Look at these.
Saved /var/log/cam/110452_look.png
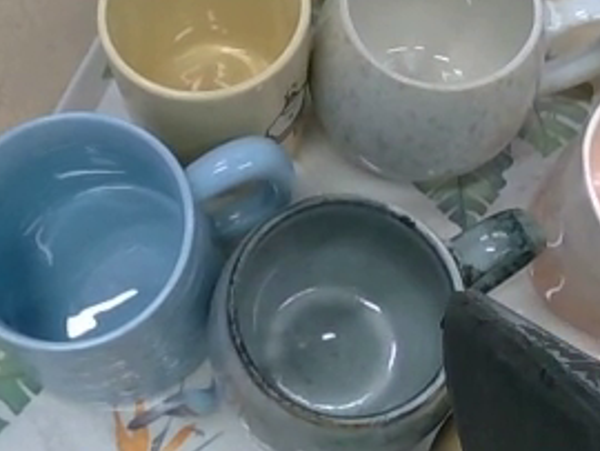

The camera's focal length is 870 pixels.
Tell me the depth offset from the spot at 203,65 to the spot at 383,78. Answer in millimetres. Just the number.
-65
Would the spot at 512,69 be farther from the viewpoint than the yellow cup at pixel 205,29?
No.
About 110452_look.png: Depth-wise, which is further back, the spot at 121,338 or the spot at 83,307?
spot at 83,307
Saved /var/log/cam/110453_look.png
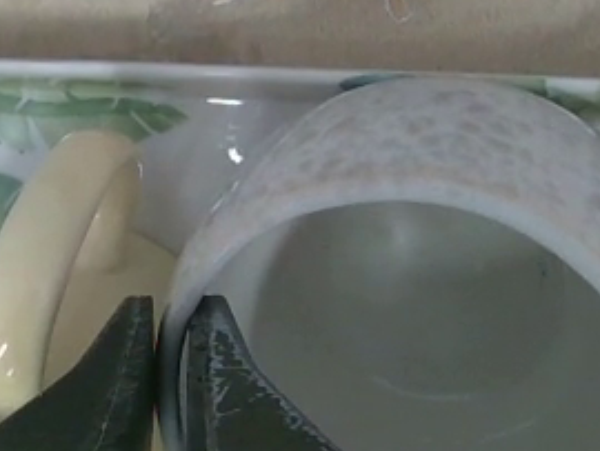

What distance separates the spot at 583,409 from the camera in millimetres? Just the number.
162
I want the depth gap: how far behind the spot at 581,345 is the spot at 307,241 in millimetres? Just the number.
36
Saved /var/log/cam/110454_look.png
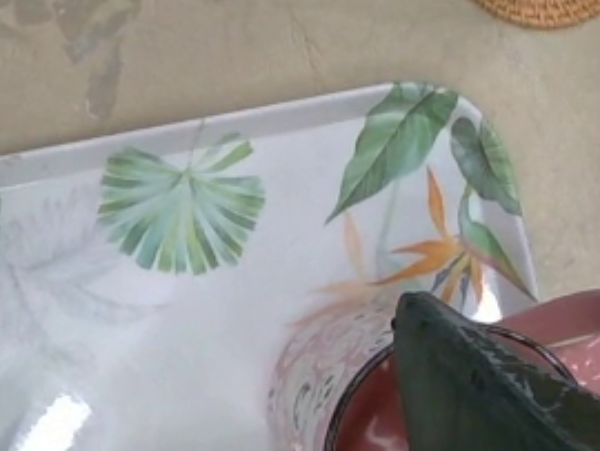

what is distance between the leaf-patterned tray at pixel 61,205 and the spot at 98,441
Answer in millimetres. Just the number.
101
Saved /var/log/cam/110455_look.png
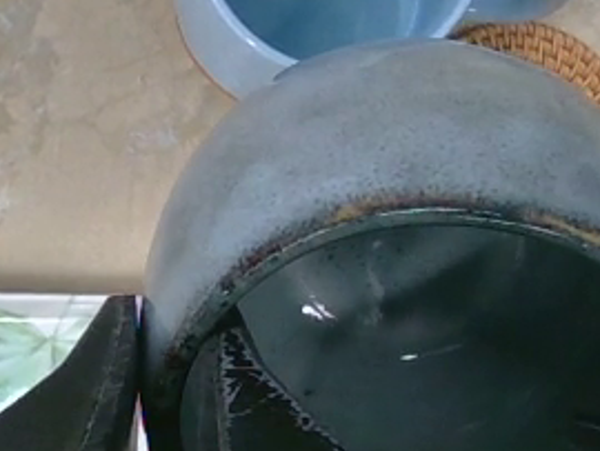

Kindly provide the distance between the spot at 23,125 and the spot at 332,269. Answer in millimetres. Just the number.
206
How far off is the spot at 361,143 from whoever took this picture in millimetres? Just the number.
119
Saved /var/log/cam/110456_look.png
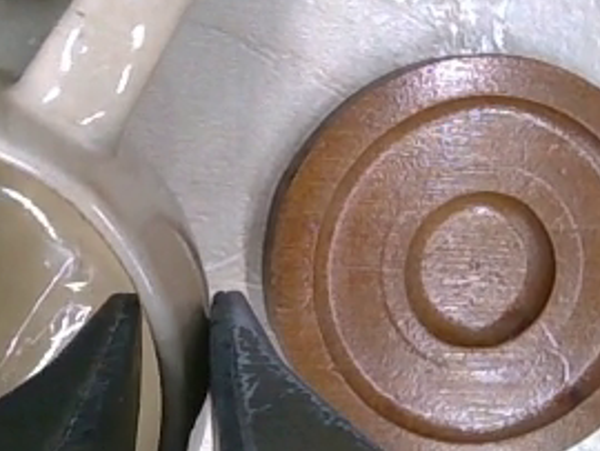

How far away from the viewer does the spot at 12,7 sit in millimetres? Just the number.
202
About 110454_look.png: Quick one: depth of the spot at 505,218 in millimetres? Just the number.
388
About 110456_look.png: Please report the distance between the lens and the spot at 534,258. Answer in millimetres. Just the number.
232
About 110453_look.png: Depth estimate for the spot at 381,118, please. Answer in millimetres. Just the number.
146
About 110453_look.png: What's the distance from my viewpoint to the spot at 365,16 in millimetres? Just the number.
199
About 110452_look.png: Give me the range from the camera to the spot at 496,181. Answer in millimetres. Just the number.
401
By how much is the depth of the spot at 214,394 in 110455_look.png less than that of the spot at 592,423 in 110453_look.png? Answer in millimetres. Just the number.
58
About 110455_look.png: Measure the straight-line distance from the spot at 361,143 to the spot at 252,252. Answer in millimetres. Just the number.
21
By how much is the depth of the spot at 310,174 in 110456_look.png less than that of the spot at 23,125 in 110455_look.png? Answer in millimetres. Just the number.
124
